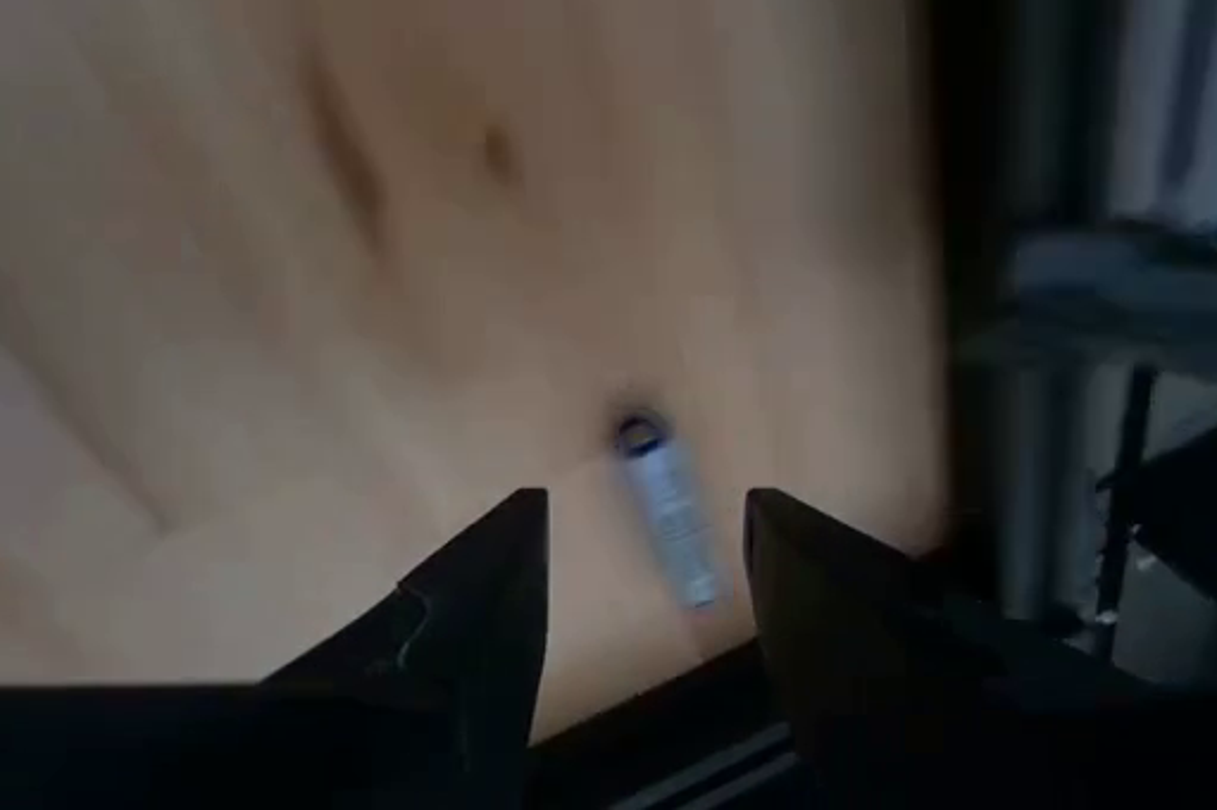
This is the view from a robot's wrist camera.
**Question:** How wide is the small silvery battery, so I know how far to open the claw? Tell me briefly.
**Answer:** Looks like 0.012 metres.

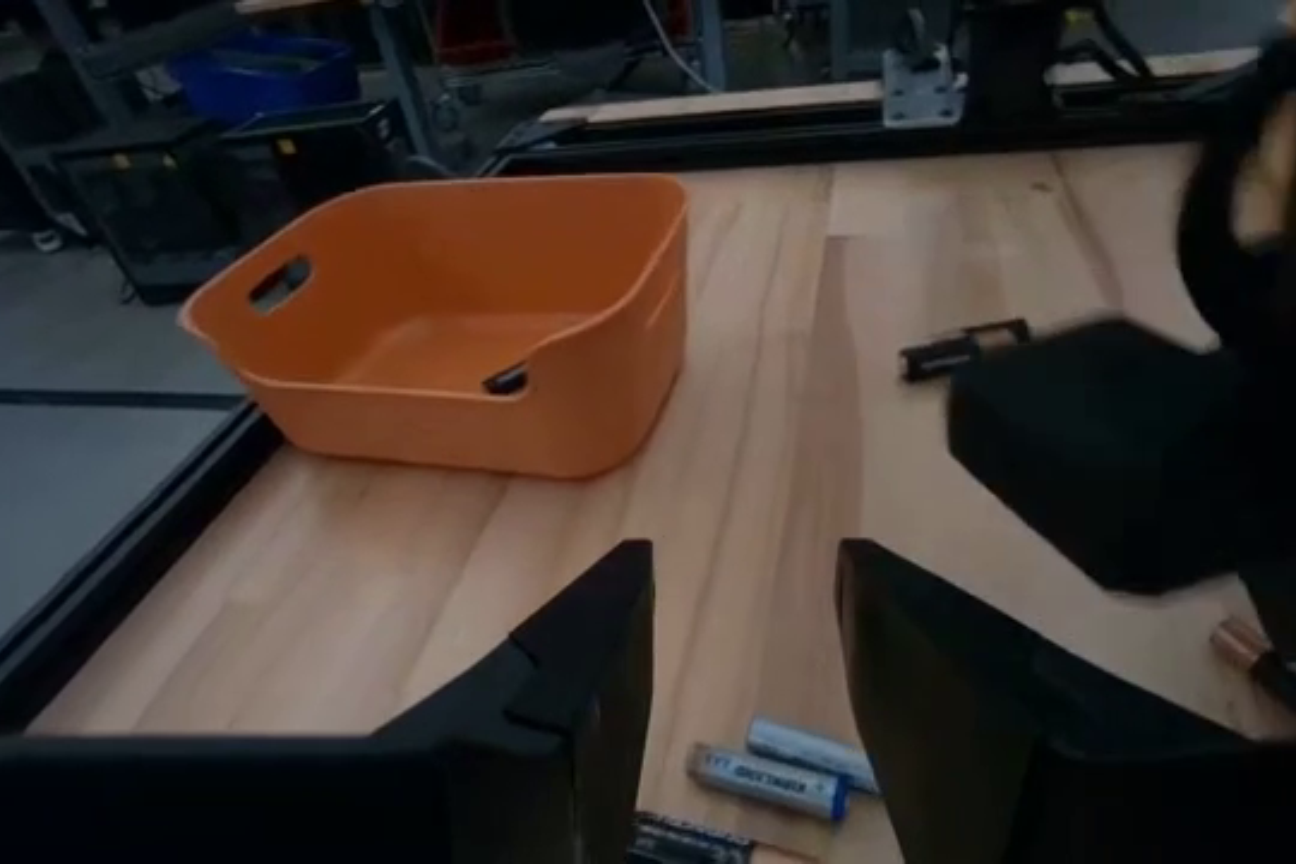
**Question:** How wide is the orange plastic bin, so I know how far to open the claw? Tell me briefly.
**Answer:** Looks like 0.210 metres.

